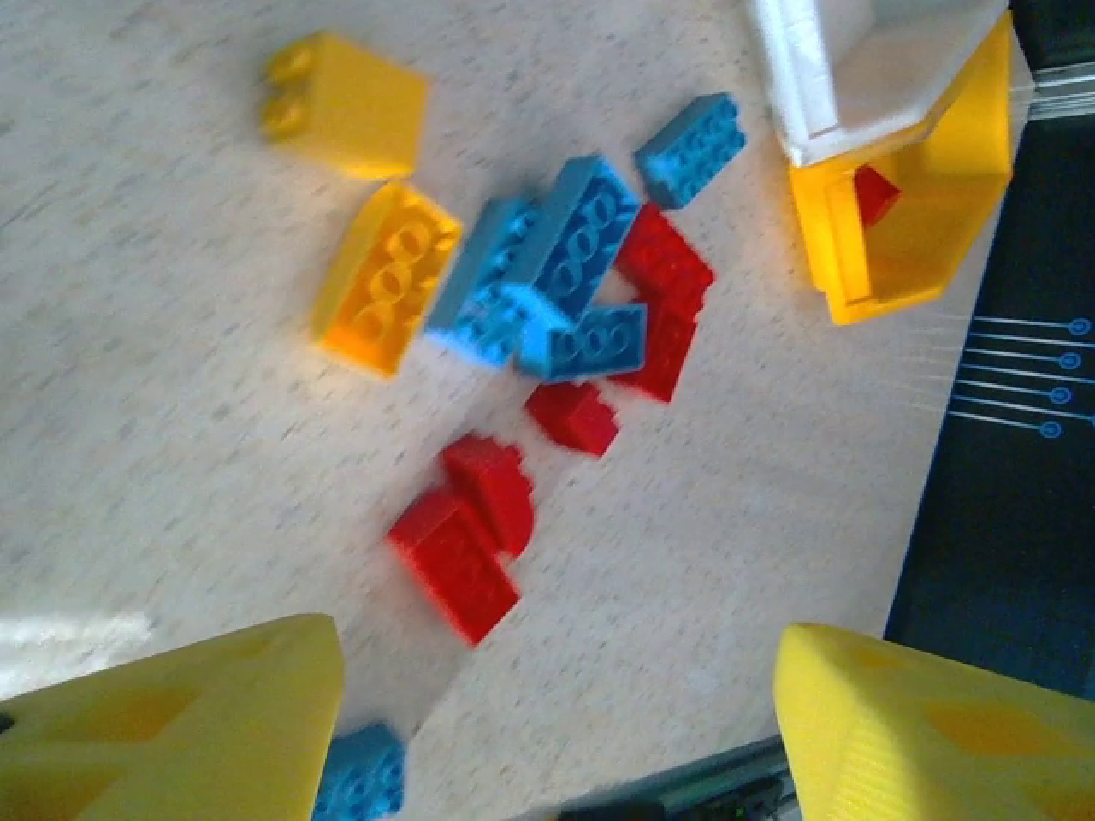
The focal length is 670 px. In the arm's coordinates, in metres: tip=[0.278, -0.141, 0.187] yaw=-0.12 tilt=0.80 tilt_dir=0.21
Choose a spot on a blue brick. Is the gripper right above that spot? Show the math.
Blue brick: pixel (681, 158)
Going straight down, the gripper lands at: (190, 424)
Gap right in the image ≈ 0.227 m
Gap up in the image ≈ 0.098 m
Image right, in the arm's axes = (cos(yaw), sin(yaw)) = (cos(-0.12), sin(-0.12)) = (0.993, -0.120)
Image up, in the arm's axes = (-sin(yaw), cos(yaw)) = (0.120, 0.993)
Move = gap right × image right + gap up × image up = 0.227 × (0.993, -0.120) + 0.098 × (0.120, 0.993) = (0.237, 0.070) m
New position = tip + move = (0.278, -0.141) + (0.237, 0.070) = (0.515, -0.071) m
Length of the move = √(0.237² + 0.070²) = 0.247 m
Lined up (within 0.02 m)? 0.247 ≥ 0.02, so no
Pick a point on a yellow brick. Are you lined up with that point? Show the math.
Yellow brick: pixel (344, 106)
Going straight down, the gripper lands at: (190, 424)
Gap right in the image ≈ 0.046 m
Gap up in the image ≈ 0.098 m
Image right, in the arm's axes = (cos(yaw), sin(yaw)) = (cos(-0.12), sin(-0.12)) = (0.993, -0.120)
Image up, in the arm's axes = (-sin(yaw), cos(yaw)) = (0.120, 0.993)
Move = gap right × image right + gap up × image up = 0.046 × (0.993, -0.120) + 0.098 × (0.120, 0.993) = (0.057, 0.092) m
New position = tip + move = (0.278, -0.141) + (0.057, 0.092) = (0.335, -0.049) m
Length of the move = √(0.057² + 0.092²) = 0.108 m
Lined up (within 0.02 m)? 0.108 ≥ 0.02, so no
